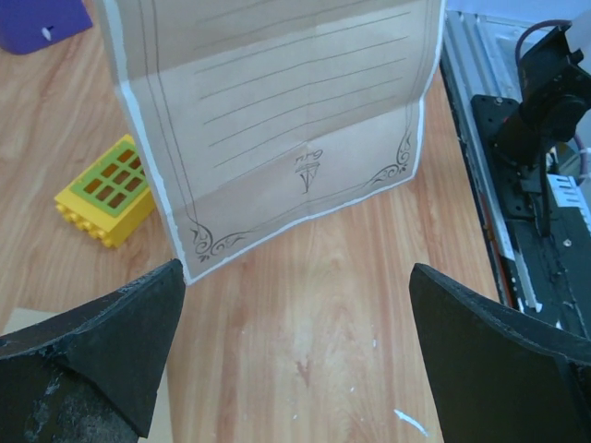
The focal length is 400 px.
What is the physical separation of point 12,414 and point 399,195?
16.97 inches

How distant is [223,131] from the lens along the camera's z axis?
18.8 cm

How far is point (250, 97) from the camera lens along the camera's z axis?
0.612 feet

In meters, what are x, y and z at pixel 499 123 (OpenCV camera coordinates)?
(0.272, -0.131, 0.528)

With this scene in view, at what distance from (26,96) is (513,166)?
58.5 cm

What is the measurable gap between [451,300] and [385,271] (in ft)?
0.986

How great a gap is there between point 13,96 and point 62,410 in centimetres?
50.4

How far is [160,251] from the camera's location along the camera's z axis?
0.383 meters

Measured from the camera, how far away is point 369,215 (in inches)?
17.17

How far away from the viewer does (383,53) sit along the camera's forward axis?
0.710 ft

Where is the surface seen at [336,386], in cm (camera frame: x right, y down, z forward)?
(3.6, 14.2, 34.1)

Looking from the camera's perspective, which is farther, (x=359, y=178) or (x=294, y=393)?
(x=294, y=393)

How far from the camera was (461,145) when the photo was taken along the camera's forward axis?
51.5cm

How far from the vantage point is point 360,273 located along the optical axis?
15.72 inches

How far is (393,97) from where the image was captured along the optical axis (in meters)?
0.243

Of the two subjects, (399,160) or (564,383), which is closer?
(564,383)

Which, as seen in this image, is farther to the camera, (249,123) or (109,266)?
(109,266)

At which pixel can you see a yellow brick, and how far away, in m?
(107, 189), 0.372 m
